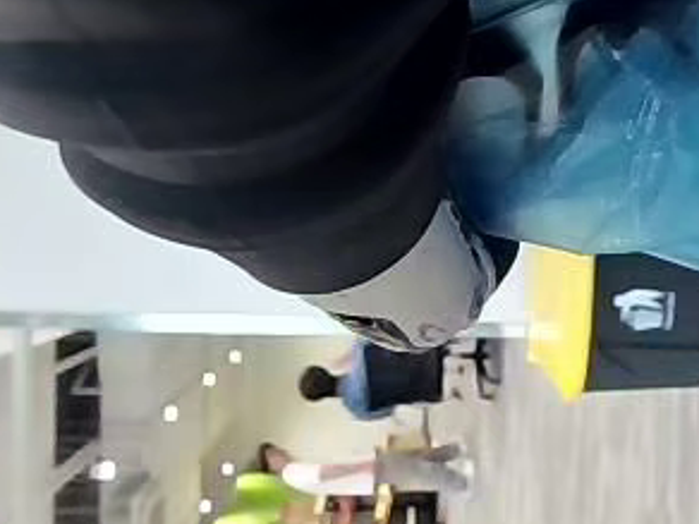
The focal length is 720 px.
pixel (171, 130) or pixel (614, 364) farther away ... Pixel (614, 364).
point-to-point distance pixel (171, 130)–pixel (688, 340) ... 127.6 cm.
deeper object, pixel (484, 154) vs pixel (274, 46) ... Pixel (484, 154).
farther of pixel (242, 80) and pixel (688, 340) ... Pixel (688, 340).
